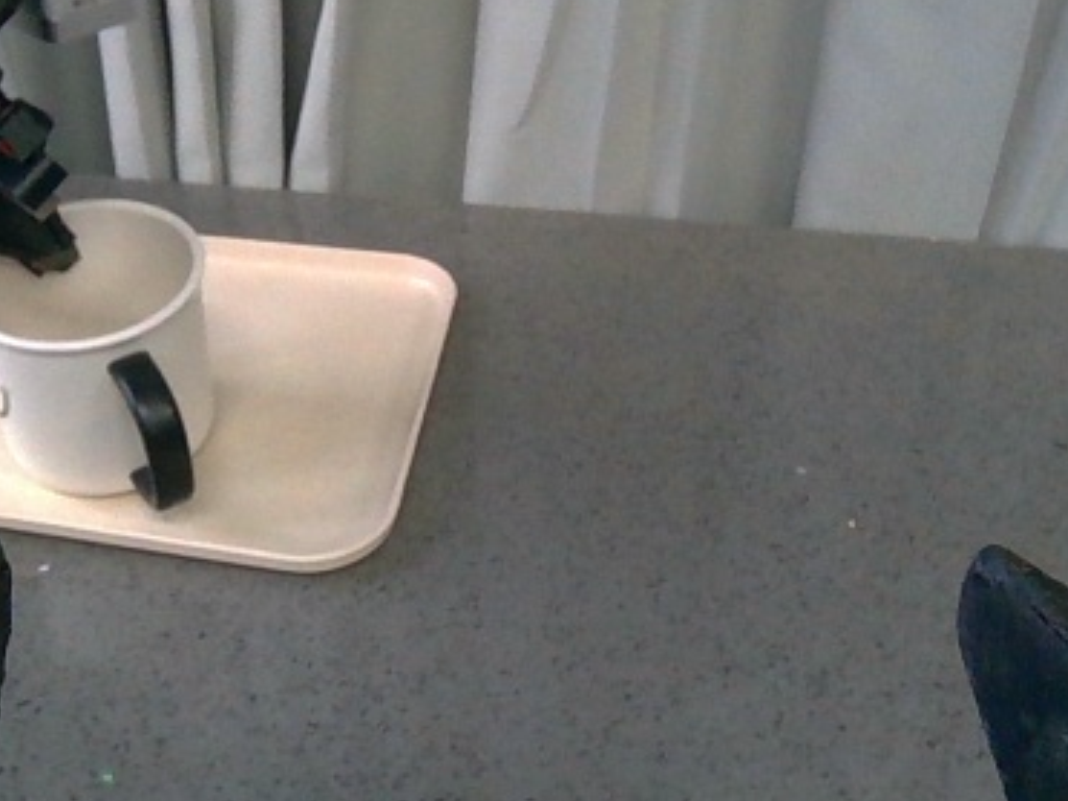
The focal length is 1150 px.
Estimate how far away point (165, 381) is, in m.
0.426
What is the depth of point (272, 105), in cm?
67.6
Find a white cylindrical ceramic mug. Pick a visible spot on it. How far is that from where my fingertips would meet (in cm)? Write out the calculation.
Where the fingertips would meet: at (482, 577), depth ≈ 10.0 cm
White cylindrical ceramic mug: at (93, 350), depth ≈ 42.1 cm
Ahead = object depth − fingertip depth = 42.1 − 10.0 = 32.1 cm
Right of the fingertips ≈ -11.8 cm
Down from the fingertips ≈ -1.1 cm
Distance = √(ahead² + right² + down²) = √(32.1² + (-11.8)² + (-1.1)²) = 34.2 cm
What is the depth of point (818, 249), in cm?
65.7
